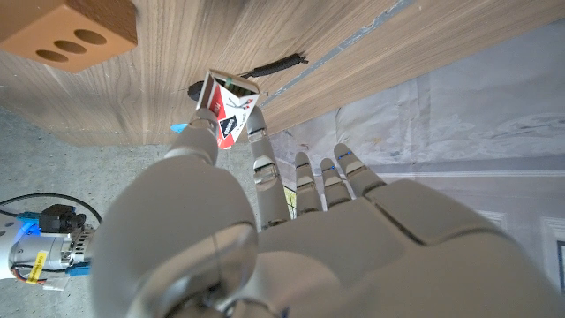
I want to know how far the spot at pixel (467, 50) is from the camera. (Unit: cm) around 35.1 cm
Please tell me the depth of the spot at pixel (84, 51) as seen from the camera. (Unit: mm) around 188 mm
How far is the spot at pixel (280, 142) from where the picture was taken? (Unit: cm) around 89.8 cm
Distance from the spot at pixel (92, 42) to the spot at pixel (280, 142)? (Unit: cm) around 74.3 cm
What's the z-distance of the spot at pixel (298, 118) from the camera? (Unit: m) around 0.687 m
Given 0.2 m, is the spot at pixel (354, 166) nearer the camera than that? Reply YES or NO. YES
